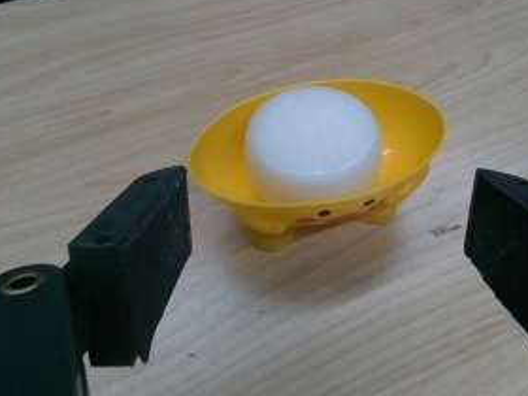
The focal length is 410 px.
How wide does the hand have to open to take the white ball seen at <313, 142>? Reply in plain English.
Measured across, the white ball seen at <313, 142> comes to 62 mm.
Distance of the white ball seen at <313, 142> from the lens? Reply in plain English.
The z-distance from the camera to the white ball seen at <313, 142> is 186 mm.
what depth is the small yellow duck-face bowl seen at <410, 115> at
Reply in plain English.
The photo places the small yellow duck-face bowl seen at <410, 115> at a depth of 221 mm.
